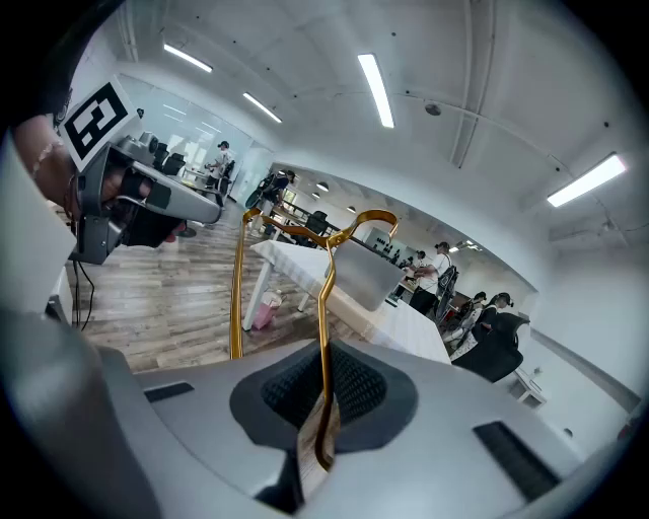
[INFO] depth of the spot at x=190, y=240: 1951 millimeters
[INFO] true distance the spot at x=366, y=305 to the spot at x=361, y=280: 144 millimeters
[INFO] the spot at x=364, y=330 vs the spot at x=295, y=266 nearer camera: the spot at x=364, y=330
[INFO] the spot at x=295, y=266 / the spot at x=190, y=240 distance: 2256 millimeters
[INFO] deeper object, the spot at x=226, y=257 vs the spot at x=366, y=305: the spot at x=226, y=257
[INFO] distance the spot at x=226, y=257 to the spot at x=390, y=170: 4129 millimeters
